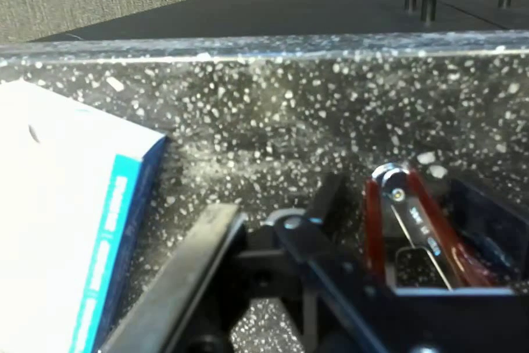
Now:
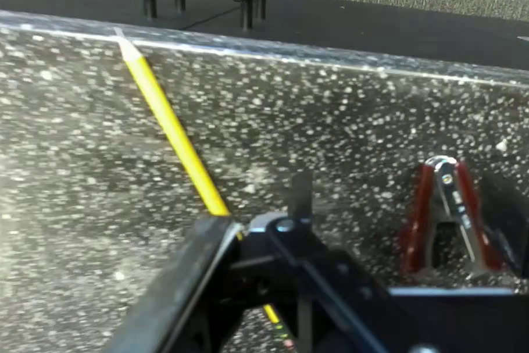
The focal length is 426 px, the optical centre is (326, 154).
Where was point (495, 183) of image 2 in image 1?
on the gripper
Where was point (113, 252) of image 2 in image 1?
hidden
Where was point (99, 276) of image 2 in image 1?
hidden
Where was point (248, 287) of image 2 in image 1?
on the gripper
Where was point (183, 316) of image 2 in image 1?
on the gripper
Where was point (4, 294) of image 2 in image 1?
out of view
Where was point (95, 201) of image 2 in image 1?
hidden
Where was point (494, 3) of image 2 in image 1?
out of view
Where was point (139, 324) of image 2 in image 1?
on the gripper
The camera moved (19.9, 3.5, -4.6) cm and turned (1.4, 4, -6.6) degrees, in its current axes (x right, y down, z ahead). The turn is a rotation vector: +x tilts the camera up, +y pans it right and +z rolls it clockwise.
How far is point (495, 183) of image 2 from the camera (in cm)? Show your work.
Match in image 1: it moves with the camera, so can't triangulate
Depth by eye ~ 15.7 cm
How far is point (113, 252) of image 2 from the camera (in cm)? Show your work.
Match in image 1: hidden, so can't triangulate
Depth by eye ~ 25.8 cm
